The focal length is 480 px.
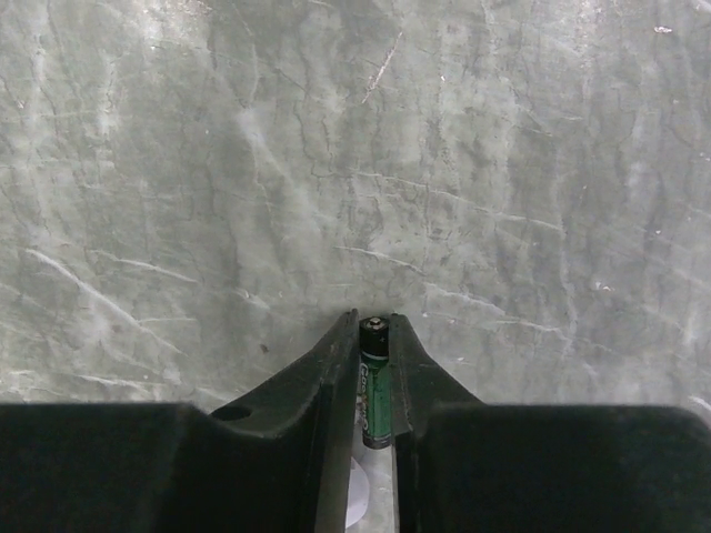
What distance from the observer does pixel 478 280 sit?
0.486ft

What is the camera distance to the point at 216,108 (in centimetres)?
13.6

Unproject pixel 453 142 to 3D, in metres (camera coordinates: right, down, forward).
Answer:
(0.028, -0.036, 0.137)

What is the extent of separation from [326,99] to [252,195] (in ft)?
0.11

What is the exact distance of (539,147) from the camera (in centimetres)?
13.6

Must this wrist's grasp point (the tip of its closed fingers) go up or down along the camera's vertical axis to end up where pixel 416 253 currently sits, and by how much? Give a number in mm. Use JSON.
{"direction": "up", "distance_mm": 22}

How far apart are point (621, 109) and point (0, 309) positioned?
0.643ft

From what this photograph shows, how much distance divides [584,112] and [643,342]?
7.8 cm

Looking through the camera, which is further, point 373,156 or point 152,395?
point 152,395

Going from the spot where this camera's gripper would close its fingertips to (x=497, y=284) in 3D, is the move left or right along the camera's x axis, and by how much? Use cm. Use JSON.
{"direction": "right", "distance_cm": 3.9}

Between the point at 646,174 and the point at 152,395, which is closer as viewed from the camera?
the point at 646,174

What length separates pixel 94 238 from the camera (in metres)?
0.15

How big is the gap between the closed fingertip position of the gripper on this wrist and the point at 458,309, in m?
0.03

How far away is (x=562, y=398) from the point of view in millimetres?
159

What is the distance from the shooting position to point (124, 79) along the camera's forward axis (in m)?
0.14

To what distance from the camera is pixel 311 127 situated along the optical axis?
0.449 ft

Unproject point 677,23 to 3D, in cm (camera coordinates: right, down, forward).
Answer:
(8.9, -6.7, 12.5)

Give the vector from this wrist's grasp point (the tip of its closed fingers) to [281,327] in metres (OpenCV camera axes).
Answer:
(-0.028, 0.001, 0.005)

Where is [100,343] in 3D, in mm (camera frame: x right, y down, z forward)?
(-80, 24, 158)

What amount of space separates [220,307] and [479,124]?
9.5 centimetres

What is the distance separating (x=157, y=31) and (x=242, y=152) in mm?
38

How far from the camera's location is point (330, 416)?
78mm

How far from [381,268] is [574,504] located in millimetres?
121

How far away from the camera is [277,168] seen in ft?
0.46
